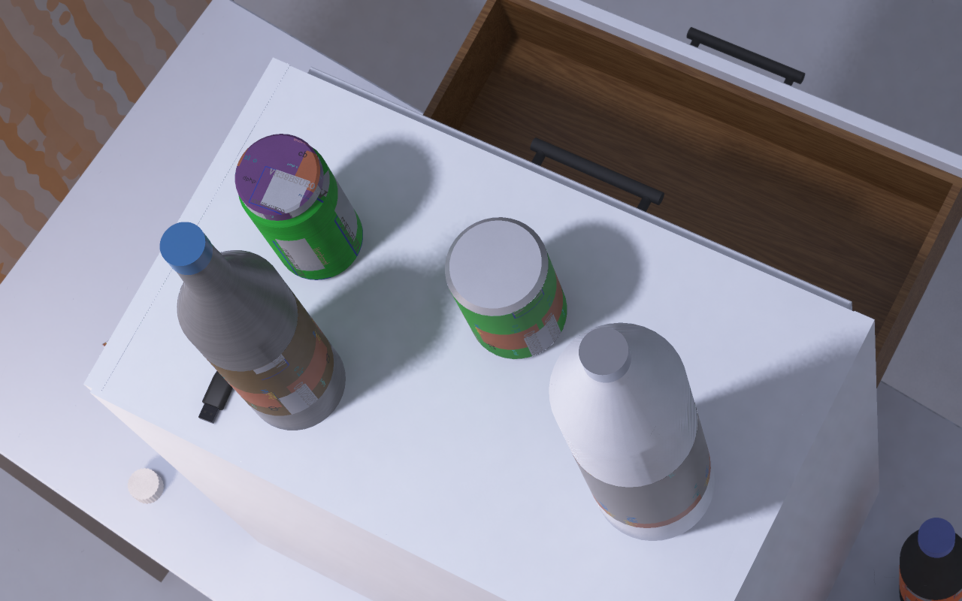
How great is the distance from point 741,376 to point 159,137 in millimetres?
914

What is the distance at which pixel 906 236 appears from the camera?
2.097 metres

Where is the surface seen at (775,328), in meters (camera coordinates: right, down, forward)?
(0.216, 0.021, 1.708)

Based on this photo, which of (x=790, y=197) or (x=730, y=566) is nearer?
(x=730, y=566)

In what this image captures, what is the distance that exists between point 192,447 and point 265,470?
0.074m

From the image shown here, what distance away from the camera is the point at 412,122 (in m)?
1.811

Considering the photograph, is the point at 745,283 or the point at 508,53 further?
the point at 508,53

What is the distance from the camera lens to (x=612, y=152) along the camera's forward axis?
2172mm

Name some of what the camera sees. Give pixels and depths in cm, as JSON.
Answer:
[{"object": "bottle", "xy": [633, 430], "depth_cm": 144.0}]

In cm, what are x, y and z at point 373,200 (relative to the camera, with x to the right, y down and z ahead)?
(-8.2, -7.7, 179.5)

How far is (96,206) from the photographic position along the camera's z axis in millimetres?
2402

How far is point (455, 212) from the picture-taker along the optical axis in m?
1.780

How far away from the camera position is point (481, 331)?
1684 mm

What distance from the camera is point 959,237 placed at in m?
3.137

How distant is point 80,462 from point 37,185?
0.284 m

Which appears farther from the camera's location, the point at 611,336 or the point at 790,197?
the point at 790,197

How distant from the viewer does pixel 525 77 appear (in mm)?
2212

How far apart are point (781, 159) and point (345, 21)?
4.501 ft
